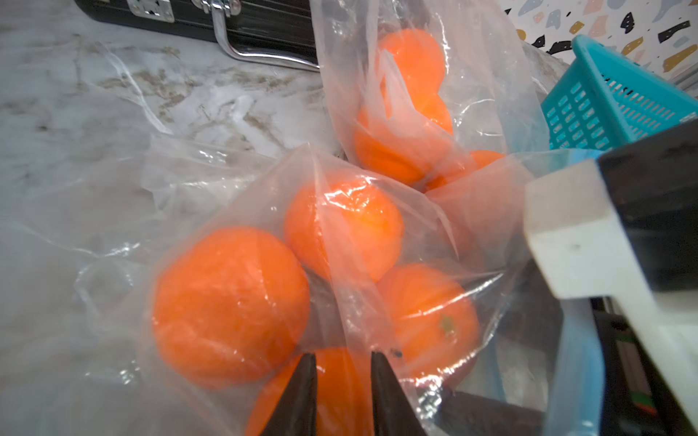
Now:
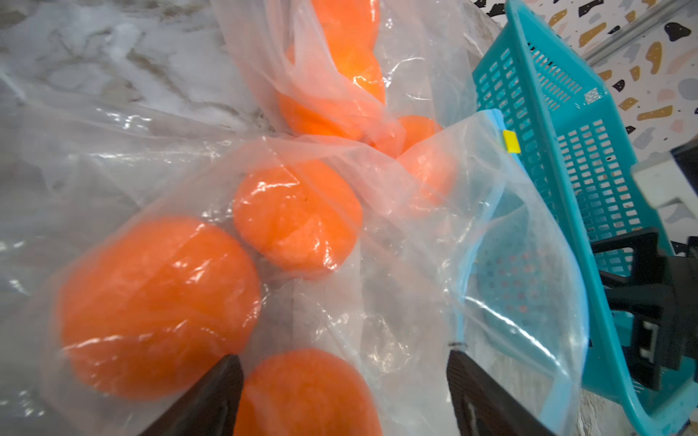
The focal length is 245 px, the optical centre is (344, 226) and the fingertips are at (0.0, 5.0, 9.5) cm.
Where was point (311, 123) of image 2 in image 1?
[388, 159]
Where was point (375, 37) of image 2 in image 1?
[447, 86]
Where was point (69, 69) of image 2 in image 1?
[207, 130]
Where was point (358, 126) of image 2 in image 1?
[430, 161]
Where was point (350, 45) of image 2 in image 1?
[425, 95]
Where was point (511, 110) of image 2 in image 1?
[588, 140]
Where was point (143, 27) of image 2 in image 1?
[255, 97]
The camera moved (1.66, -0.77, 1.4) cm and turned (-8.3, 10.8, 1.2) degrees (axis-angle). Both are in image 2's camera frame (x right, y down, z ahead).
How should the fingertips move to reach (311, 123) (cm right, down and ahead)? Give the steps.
Same point in image 1: (388, 159)
Lens distortion: small
With the camera's turn undone = (388, 159) rotated by (8.3, -10.8, -1.2) degrees = (340, 120)
Disparity in x = 340 - 311 = 29 px
Pixels from centre = 340 - 344 = -4 px
Depth = (focal length × move right - pixels from centre × move ahead) / disparity = (245 × 1.66 - (-4) × 1.4) / 29 = (406.7 - (-5.6)) / 29 = 412.3 / 29 = 14.2 cm
Right of the camera ≈ -1.9 cm
Down from the camera ≈ -5.6 cm
Offset = (right, down, depth) - fingertips = (-1.9, -5.6, 14.2) - (0.0, 5.0, 9.5) = (-1.9, -10.6, 4.7) cm
Between the fingers? no
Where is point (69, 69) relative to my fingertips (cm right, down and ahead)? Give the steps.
Same point in image 1: (207, 130)
Lens distortion: small
With the camera's turn undone = (207, 130) rotated by (8.3, -10.8, -1.2) degrees = (120, 72)
Disparity in x = 120 - 69 = 51 px
Pixels from centre = 120 - 344 = -224 px
Depth = (focal length × move right - pixels from centre × move ahead) / disparity = (245 × 1.66 - (-224) × 1.4) / 51 = (406.7 - (-313.6)) / 51 = 720.3 / 51 = 14.1 cm
Right of the camera ≈ -15.8 cm
Down from the camera ≈ -8.5 cm
Offset = (right, down, depth) - fingertips = (-15.8, -8.5, 14.1) - (0.0, 5.0, 9.5) = (-15.8, -13.5, 4.6) cm
Between the fingers? no
